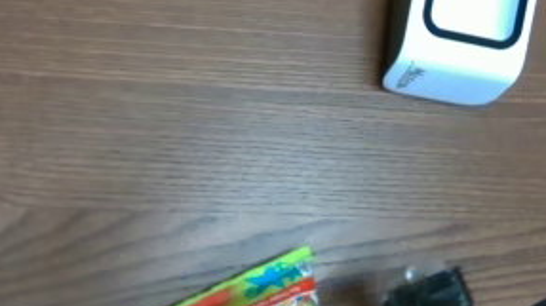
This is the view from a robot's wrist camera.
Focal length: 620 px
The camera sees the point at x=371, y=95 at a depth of 45.9 cm.
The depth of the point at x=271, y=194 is 43.2 cm.
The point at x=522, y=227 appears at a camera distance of 45.6 cm.
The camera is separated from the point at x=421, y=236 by 44.3 cm.
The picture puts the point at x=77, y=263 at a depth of 40.3 cm.
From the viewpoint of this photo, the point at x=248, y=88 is 44.4 cm away.
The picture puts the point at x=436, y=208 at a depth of 44.9 cm.
